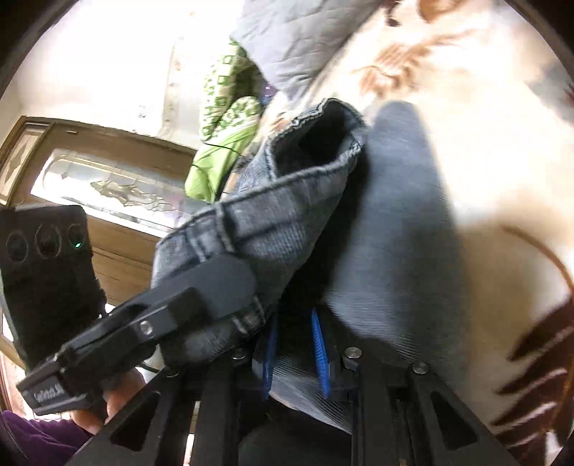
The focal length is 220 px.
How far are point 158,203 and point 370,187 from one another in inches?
49.35

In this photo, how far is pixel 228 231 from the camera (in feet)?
0.226

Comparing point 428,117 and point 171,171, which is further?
point 171,171

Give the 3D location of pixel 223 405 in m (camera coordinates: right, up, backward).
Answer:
(-0.020, -0.045, -0.051)

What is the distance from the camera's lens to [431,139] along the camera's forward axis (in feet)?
0.333

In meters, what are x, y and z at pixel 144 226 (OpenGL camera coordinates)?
(-0.795, 0.144, -1.000)

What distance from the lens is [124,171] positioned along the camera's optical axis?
0.981 m

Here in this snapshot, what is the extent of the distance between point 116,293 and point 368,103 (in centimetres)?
123.6

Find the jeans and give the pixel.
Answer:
[395, 214]

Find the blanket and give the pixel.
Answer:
(484, 143)

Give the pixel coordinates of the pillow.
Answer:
(294, 36)

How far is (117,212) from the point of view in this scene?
930 millimetres

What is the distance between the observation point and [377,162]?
129mm

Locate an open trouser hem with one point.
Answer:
[322,139]

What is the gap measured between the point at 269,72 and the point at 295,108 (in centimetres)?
12.7

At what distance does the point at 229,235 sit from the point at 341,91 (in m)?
0.299

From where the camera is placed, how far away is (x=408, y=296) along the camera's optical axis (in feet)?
0.337

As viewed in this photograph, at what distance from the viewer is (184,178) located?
1167mm

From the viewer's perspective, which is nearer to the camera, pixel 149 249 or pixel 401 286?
pixel 401 286

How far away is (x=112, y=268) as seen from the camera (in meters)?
0.858

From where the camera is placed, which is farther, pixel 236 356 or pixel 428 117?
pixel 428 117
